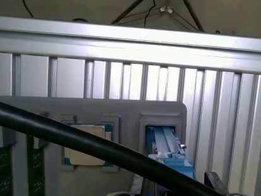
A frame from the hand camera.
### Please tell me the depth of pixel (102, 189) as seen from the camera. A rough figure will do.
about 273 millimeters

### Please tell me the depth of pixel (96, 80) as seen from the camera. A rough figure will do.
about 275 millimeters

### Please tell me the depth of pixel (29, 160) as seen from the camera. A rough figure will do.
about 254 millimeters

